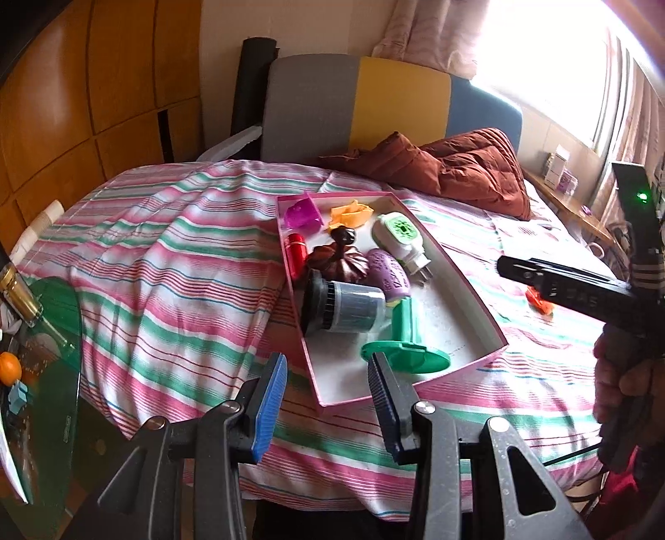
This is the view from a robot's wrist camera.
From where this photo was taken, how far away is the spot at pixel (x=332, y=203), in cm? 37.2 cm.
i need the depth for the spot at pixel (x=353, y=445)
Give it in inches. 6.5 in.
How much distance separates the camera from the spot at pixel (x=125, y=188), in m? 0.474 m.
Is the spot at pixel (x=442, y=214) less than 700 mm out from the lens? Yep.
